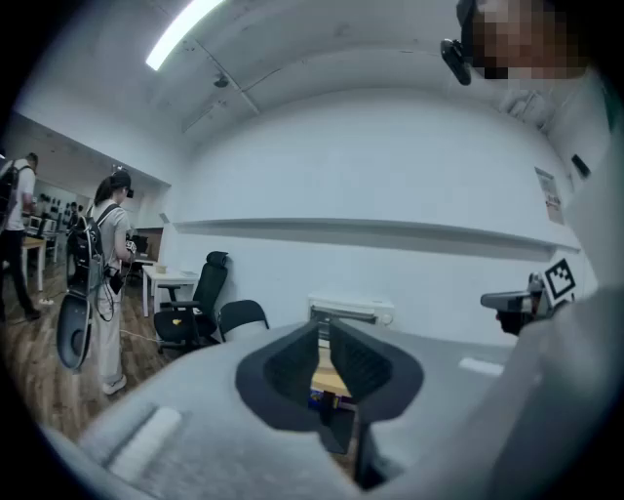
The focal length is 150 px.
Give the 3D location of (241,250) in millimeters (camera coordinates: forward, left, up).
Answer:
(1477, 796, -21)

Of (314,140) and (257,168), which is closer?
(314,140)

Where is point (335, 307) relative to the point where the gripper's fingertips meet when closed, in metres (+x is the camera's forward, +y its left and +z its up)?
(0.589, -0.093, -0.238)

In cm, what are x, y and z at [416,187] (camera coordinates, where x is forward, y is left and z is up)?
(86.1, -70.1, 42.0)

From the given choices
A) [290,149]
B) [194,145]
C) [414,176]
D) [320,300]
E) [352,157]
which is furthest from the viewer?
[194,145]

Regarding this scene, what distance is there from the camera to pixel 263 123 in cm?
154.7

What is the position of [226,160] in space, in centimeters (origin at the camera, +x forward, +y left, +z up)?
(166.2, 121.8, 120.5)

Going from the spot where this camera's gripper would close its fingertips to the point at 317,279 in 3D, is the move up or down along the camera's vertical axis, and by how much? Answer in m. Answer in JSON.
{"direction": "down", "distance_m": 0.202}

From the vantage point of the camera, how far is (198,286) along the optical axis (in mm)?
1379

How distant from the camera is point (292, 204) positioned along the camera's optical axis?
3.851ft

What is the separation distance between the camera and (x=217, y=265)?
1391 millimetres

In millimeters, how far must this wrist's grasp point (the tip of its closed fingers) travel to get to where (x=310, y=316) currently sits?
703

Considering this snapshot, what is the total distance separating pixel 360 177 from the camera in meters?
1.009

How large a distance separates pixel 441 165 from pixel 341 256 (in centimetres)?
103.9

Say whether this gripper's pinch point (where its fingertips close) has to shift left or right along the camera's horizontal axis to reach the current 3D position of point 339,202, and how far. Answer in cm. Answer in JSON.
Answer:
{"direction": "right", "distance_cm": 16.9}

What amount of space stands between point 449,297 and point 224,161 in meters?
2.880

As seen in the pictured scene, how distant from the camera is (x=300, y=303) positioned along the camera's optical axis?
3.921ft

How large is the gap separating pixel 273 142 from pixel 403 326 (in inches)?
84.35

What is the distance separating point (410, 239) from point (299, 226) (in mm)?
935

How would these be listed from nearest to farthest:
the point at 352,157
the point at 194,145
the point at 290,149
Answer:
the point at 352,157 → the point at 290,149 → the point at 194,145

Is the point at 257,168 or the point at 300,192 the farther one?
the point at 257,168

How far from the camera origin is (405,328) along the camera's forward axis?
0.917 m

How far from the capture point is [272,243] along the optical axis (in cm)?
137.2

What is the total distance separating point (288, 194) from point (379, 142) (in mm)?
874

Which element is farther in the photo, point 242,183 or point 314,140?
point 242,183

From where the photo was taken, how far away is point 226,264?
1.511 meters

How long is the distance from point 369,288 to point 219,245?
1683 mm
